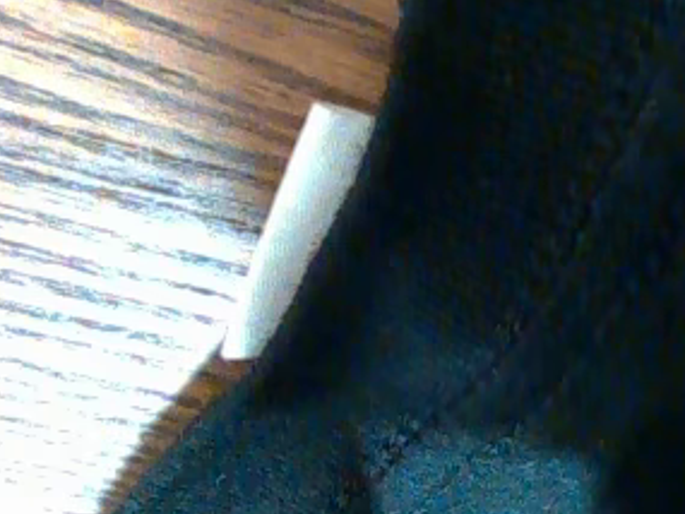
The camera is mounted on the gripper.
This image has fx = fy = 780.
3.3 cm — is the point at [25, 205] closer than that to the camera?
No.
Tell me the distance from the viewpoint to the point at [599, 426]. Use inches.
2.9
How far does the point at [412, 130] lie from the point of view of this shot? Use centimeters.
6.6
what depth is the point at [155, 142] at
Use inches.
2.8
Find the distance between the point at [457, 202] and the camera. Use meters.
0.068
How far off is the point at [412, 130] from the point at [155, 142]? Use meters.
0.022
